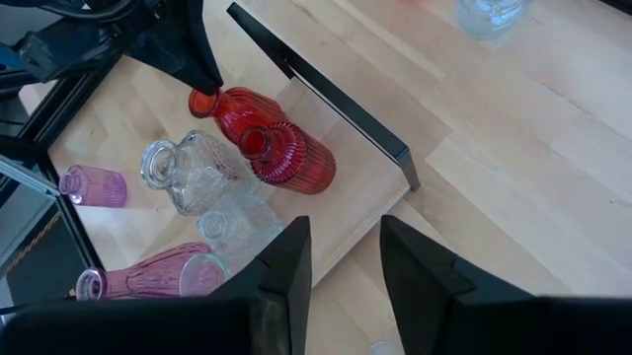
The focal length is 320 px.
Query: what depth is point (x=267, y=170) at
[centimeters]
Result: Maybe 27.0 centimeters.
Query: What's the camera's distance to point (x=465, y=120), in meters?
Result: The depth is 0.363 meters.
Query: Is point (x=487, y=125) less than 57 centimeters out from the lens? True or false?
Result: True.
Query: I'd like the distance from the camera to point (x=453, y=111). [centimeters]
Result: Estimated at 37.0 centimeters.
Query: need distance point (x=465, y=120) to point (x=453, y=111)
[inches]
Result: Close to 0.7 inches.
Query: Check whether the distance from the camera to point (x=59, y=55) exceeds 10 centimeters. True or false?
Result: True.
